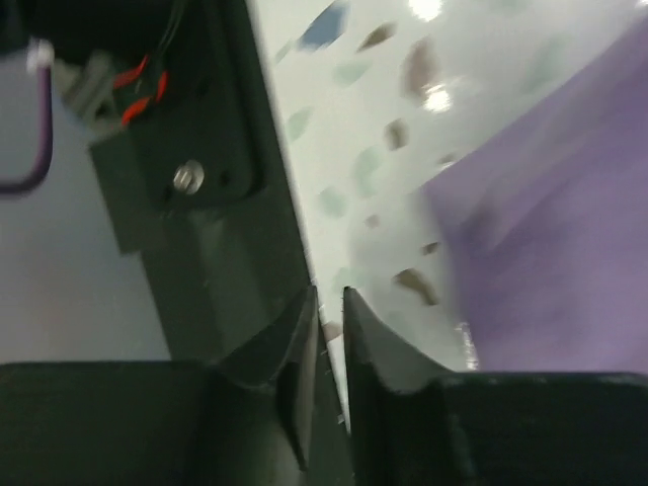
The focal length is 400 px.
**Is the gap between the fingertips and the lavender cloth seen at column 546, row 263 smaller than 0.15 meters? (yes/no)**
Yes

